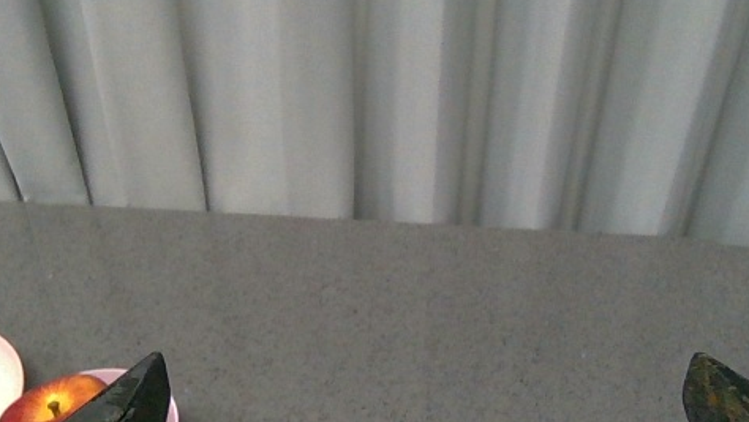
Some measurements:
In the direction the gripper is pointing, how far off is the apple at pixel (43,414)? ~18.2 centimetres.
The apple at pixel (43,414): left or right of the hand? Left.
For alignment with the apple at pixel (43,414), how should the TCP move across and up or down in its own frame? Left 19.3 centimetres; down 20.6 centimetres.
